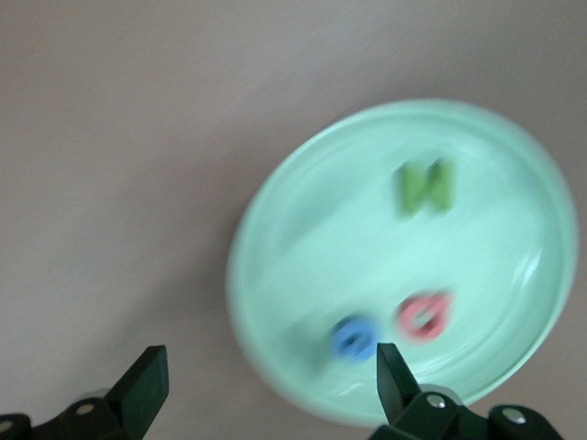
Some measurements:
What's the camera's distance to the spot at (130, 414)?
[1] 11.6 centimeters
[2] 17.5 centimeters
1
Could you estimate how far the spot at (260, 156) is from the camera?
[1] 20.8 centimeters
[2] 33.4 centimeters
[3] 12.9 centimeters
1
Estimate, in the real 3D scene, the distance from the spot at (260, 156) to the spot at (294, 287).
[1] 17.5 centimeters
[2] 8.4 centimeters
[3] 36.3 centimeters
2
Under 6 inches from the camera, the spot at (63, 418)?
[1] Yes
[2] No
1
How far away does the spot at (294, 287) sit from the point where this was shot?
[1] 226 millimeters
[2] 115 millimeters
1
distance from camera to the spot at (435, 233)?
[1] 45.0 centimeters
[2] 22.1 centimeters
2
